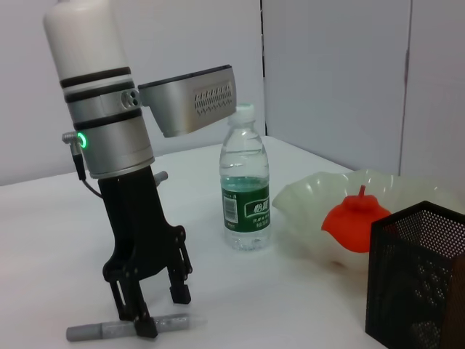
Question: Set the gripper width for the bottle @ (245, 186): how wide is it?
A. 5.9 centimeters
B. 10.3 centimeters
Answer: A

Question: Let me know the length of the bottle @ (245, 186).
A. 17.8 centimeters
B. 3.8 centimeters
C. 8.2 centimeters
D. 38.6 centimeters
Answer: A

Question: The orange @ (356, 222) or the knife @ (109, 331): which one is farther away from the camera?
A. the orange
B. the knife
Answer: A

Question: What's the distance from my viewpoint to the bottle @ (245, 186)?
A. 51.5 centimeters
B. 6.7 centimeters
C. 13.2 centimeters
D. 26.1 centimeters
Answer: A

